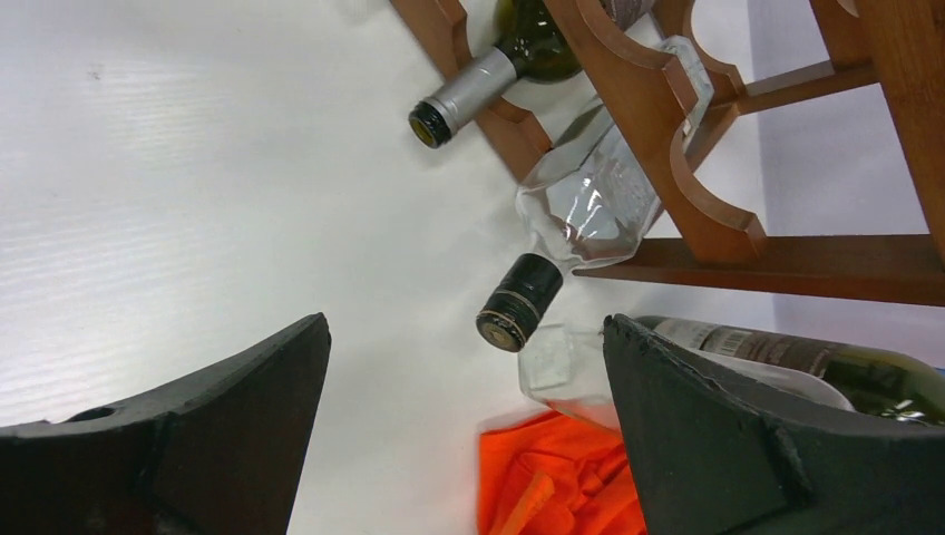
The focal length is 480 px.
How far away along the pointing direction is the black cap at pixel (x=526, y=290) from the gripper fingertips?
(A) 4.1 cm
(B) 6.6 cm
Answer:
(B) 6.6 cm
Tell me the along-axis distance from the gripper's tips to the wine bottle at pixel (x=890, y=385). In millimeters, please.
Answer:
32 mm
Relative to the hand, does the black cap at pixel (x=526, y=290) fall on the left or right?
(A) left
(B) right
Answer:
(B) right
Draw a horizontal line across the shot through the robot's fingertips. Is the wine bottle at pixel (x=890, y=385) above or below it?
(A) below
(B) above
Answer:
(A) below
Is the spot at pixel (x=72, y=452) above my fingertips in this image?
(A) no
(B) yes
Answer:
(A) no
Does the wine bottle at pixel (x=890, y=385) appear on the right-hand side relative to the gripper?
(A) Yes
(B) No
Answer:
(A) Yes
